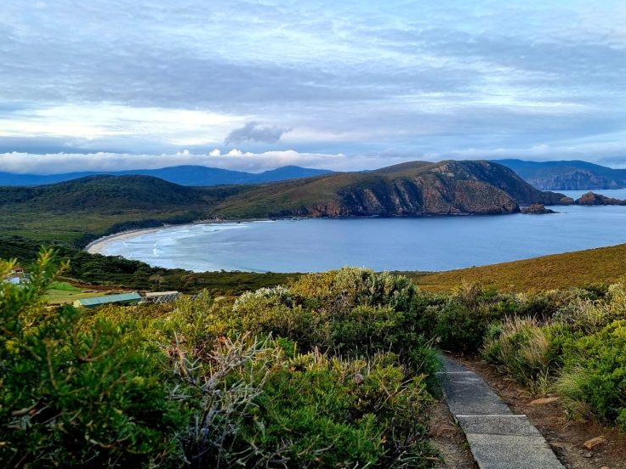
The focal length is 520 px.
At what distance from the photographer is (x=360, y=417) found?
13.9 feet

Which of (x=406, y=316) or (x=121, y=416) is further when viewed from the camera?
(x=406, y=316)

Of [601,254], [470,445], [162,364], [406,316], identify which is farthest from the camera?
[601,254]

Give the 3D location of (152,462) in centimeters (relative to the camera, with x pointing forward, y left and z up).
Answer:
(226, 70, -99)

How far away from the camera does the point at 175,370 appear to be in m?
3.35

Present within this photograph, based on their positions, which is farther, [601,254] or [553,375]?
[601,254]

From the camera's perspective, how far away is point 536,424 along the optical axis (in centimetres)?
605

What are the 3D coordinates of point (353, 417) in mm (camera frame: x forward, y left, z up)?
(4186, -325, -1476)

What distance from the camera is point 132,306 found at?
12472 mm

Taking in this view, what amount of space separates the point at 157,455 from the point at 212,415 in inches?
23.0

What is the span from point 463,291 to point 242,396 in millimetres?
9659

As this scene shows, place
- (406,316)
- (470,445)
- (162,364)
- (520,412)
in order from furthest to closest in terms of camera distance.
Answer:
(406,316), (520,412), (470,445), (162,364)

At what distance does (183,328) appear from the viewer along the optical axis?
5218mm

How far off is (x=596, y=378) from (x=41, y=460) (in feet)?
18.6

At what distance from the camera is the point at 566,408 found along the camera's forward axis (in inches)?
243

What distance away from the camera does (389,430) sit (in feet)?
13.6

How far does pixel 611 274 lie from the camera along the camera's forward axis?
86.7 feet

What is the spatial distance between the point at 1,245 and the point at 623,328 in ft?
281

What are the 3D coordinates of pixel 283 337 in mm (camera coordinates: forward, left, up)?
(6486, 366, -1291)

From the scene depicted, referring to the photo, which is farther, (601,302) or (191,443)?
(601,302)

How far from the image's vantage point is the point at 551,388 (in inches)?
271

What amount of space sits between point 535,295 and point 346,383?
858 centimetres

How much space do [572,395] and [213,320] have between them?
4.36 metres
